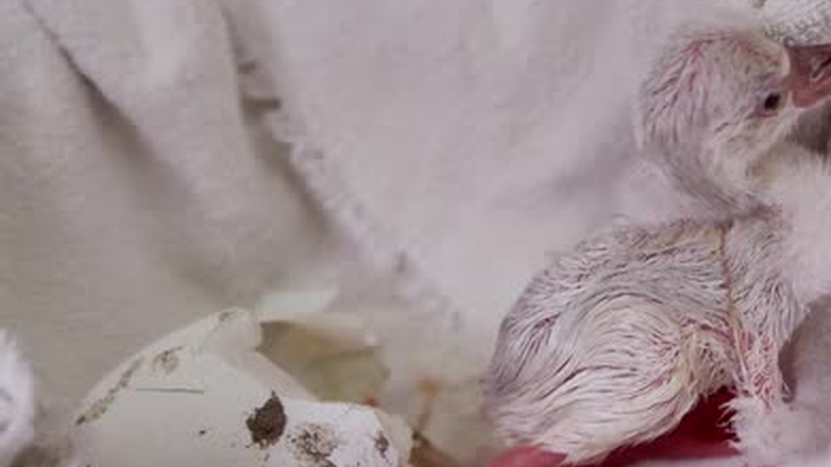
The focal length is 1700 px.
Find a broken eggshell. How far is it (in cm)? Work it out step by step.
Pixel: (245, 431)
Opposite edges: (83, 448), (398, 419)
Apparent span = √((398 - 83)² + (448 - 419)²) = 316 px
Physical span ≈ 7.4 cm
Depth = focal length × physical span / apparent span = 1700 × 7.4 / 316 = 39.8 cm
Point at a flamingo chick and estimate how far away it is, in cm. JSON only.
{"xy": [681, 298], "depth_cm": 40.7}
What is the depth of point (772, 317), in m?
0.409
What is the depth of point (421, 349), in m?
0.495
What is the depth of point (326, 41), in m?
0.483
